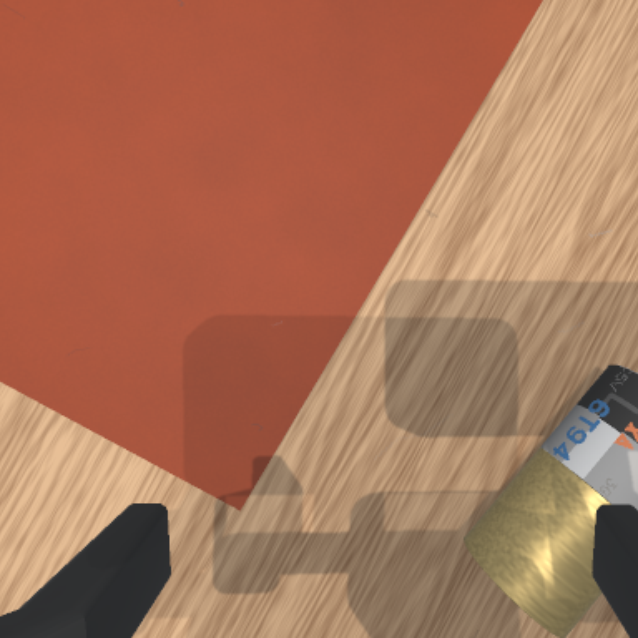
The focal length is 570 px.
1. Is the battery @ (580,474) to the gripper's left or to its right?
right
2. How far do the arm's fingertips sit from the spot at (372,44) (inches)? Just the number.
5.0
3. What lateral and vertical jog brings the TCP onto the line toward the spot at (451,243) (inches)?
right 0.7 and up 2.0
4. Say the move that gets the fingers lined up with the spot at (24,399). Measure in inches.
left 3.7 and up 0.4
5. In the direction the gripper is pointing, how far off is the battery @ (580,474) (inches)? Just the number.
1.3
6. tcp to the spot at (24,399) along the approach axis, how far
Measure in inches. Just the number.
2.1
